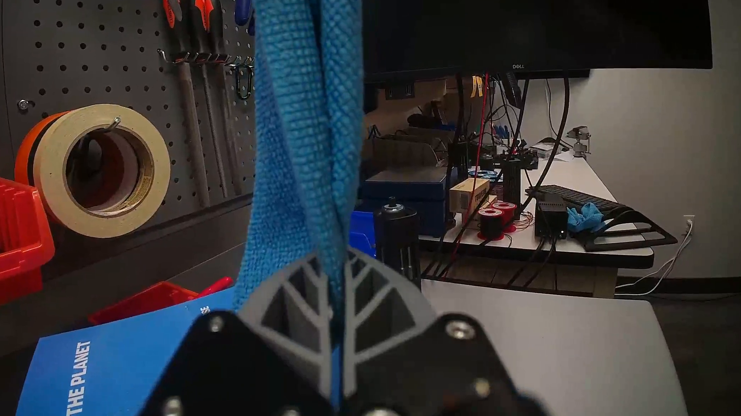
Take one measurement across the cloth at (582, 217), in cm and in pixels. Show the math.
Physical span ≈ 7.8 cm
Endpoints: (568, 220), (602, 215)
Apparent span = √((602 − 568)² + (220 − 215)²) = 34 px
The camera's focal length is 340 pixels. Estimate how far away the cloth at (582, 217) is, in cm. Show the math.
Depth = focal length × physical span / apparent span = 340 × 7.8 / 34 = 78.0 cm
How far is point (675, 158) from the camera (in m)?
1.658
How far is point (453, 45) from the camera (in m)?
0.437
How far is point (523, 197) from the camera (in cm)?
111.0
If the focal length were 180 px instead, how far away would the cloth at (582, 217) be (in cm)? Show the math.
Depth = focal length × physical span / apparent span = 180 × 7.8 / 34 = 41.3 cm
